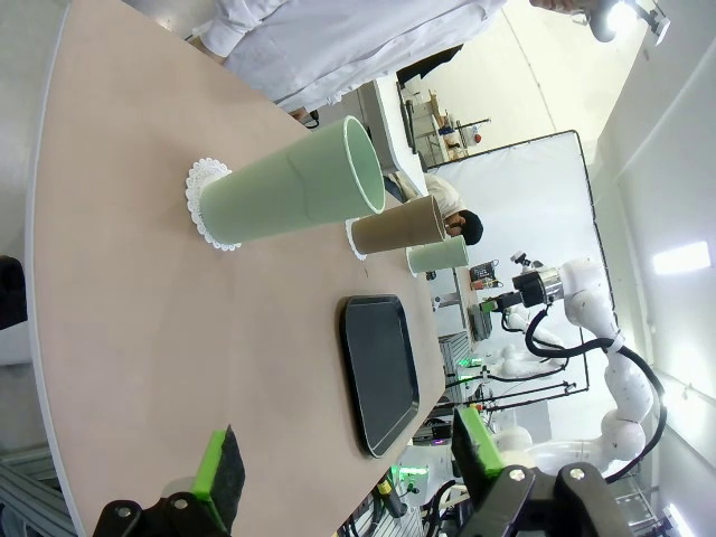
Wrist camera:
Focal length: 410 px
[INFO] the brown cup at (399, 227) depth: 27.4 inches.
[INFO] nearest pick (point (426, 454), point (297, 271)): Point (297, 271).
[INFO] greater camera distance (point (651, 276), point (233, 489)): Point (651, 276).
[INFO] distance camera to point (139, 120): 11.9 inches.
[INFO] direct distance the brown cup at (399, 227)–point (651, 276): 136.3 inches.
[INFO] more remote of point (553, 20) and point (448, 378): Point (553, 20).
